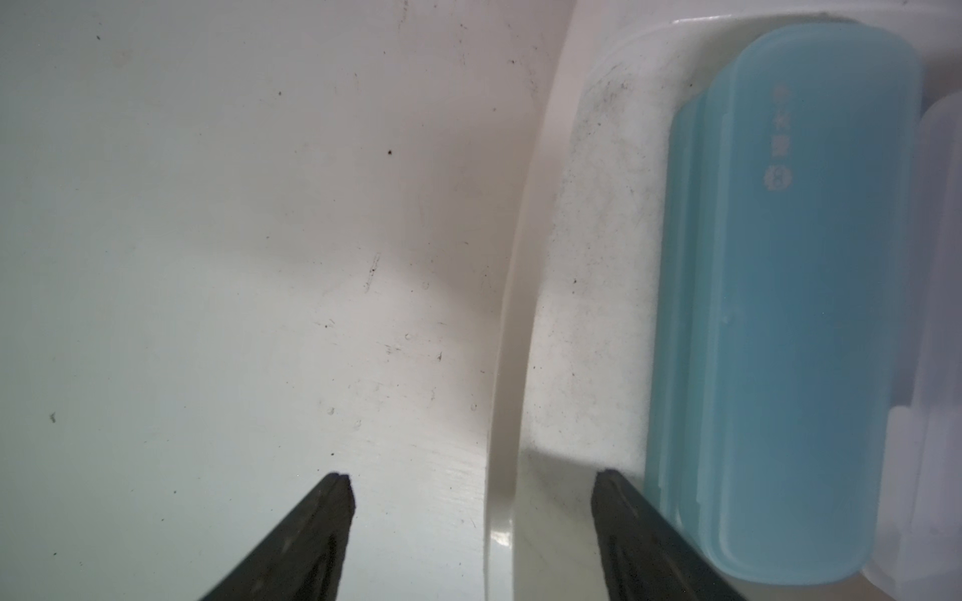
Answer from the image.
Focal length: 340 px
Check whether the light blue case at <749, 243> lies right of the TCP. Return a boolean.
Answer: True
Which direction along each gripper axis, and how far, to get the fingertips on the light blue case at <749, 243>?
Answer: Right 10.8 centimeters, up 4.6 centimeters, forward 6.5 centimeters
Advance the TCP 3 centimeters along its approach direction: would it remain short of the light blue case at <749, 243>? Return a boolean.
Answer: True
